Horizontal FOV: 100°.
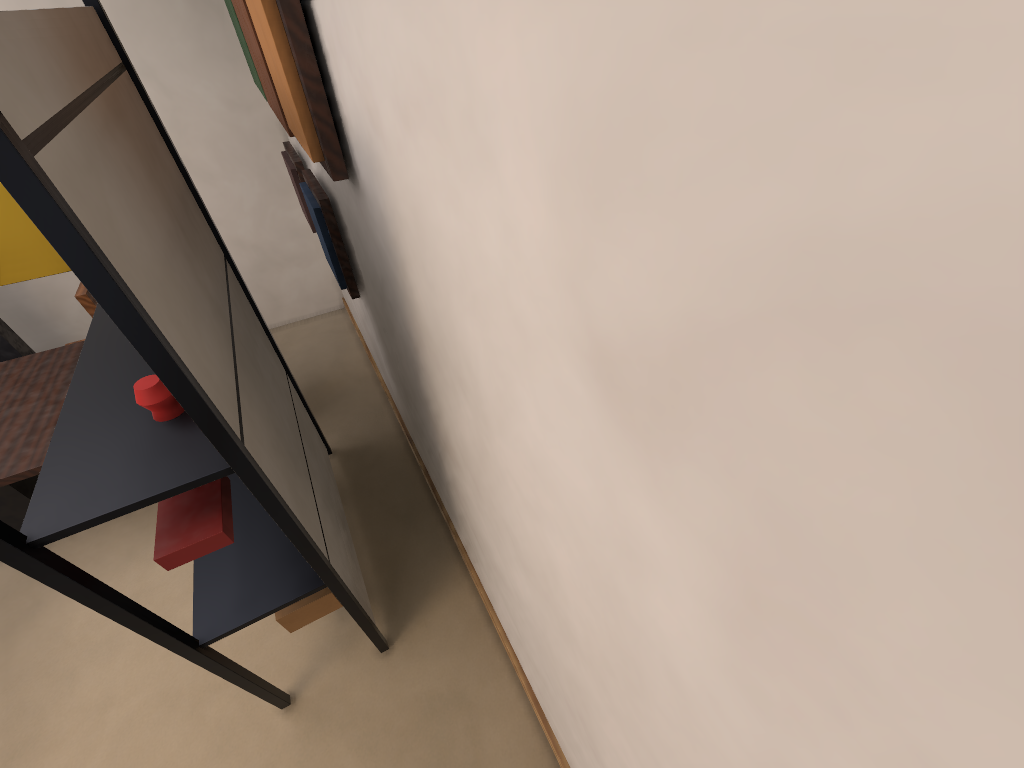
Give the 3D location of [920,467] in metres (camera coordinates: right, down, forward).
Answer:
(0.171, 0.035, 0.179)

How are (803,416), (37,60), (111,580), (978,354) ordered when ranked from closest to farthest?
1. (978,354)
2. (803,416)
3. (37,60)
4. (111,580)

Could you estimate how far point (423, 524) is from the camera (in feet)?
7.362

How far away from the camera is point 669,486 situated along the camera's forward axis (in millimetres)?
346

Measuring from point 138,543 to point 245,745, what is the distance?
48.89 inches

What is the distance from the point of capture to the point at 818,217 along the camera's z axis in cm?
18.0

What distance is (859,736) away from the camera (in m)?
0.260

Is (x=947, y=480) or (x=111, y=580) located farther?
(x=111, y=580)

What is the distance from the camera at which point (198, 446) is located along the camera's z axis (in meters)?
0.980

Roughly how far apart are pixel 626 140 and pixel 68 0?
3.476 meters

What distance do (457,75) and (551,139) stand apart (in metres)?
0.175

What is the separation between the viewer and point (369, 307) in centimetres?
203.6

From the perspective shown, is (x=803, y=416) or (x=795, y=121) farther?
(x=803, y=416)

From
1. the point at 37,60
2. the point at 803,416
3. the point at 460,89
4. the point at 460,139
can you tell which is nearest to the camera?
the point at 803,416

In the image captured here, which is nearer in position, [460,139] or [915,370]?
[915,370]

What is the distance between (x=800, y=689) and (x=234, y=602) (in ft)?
5.088

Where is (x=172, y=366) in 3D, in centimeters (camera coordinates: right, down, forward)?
(-58.6, -3.0, 73.9)

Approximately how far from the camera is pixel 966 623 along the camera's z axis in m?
0.184

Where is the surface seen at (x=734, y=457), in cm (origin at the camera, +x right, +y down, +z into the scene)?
(14.1, 4.7, 27.1)

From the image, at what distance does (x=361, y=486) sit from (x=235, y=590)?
1.080 metres

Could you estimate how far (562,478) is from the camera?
0.555m

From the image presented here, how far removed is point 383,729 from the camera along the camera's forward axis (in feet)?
5.338

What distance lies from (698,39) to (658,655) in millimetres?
551
